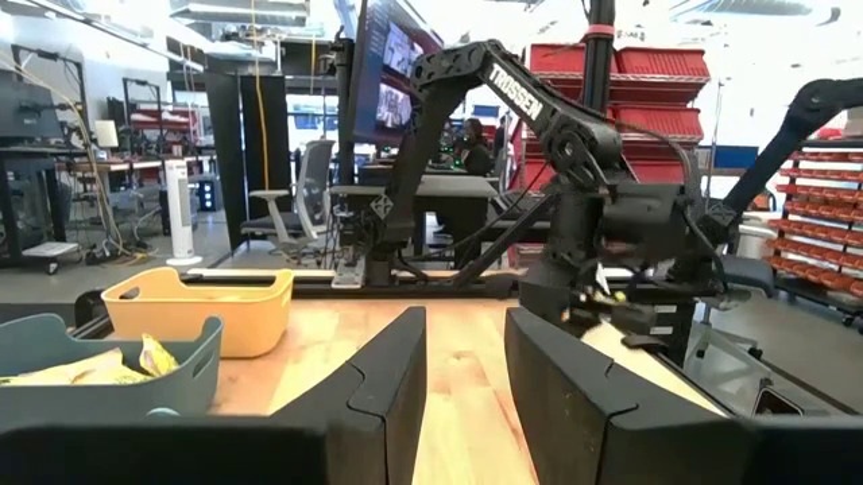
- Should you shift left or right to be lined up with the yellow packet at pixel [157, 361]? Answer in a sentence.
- To bring the tool in line with the yellow packet at pixel [157, 361], nudge it left.
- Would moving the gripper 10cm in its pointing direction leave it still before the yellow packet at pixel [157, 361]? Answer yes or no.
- Yes.
